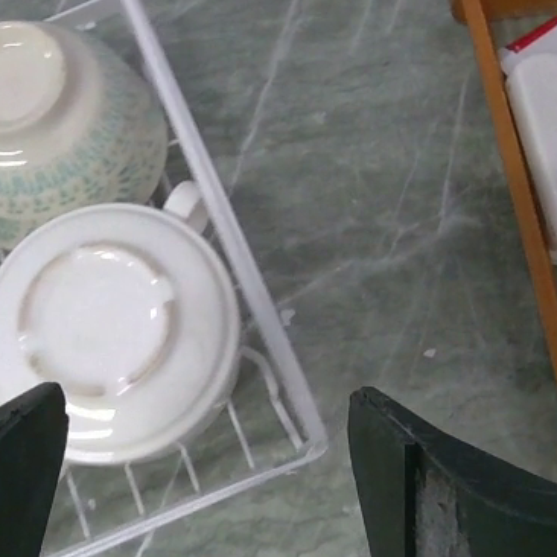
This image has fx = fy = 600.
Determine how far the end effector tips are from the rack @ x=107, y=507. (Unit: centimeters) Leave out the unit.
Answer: 18.5
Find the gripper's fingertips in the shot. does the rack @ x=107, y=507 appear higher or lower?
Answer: lower
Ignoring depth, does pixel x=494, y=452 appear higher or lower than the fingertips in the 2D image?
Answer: lower
